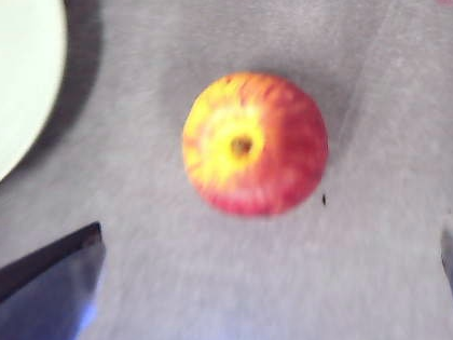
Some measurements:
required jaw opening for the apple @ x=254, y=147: 6.9 cm
